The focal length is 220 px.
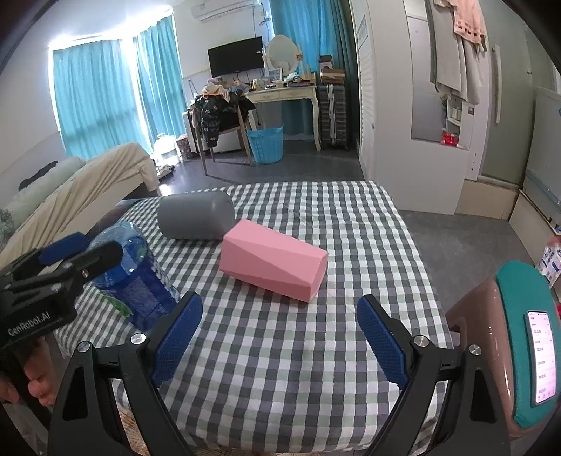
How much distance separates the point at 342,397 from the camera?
131 mm

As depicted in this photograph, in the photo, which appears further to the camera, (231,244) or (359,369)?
(231,244)

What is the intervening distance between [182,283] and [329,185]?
300 mm

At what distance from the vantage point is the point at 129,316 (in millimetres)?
162

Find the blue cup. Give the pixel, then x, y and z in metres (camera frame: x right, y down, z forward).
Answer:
(137, 266), at (-0.120, 0.025, 0.151)

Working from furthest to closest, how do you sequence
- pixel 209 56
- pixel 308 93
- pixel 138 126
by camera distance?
pixel 138 126, pixel 209 56, pixel 308 93

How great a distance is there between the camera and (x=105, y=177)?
1.08 m

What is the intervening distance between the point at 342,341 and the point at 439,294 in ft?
2.72

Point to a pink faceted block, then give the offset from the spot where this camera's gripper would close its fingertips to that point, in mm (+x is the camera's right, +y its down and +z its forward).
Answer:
(275, 270), offset (-6, -6, 62)

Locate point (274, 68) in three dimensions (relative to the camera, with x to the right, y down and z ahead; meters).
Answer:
(-0.077, -1.919, 1.943)

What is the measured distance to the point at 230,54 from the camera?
1897 millimetres

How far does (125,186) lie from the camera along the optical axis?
1.27 metres

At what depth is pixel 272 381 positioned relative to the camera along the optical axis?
0.494ft

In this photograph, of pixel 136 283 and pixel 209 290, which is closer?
pixel 136 283

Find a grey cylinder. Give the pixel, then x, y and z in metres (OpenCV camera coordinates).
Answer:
(194, 217), at (-0.114, -0.025, 0.270)

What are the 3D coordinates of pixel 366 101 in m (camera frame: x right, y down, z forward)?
(0.570, -0.887, 1.146)

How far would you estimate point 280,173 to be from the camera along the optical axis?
1.78m

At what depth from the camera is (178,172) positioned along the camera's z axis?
2243 millimetres

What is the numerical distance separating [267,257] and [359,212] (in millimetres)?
191

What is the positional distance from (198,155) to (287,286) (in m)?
2.90
